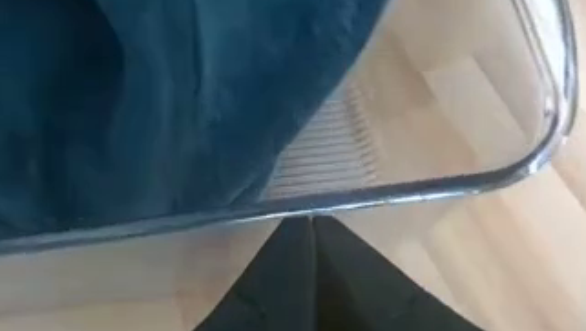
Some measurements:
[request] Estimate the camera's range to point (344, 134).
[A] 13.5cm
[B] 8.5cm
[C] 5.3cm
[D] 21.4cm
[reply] [D]
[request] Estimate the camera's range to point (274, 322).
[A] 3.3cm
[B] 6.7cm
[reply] [B]
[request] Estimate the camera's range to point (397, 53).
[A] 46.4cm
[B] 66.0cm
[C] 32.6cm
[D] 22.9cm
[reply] [D]
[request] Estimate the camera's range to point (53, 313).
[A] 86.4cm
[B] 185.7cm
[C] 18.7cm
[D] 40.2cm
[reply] [C]
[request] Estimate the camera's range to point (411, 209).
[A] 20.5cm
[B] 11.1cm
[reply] [A]
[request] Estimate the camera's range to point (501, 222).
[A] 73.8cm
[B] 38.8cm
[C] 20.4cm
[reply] [C]
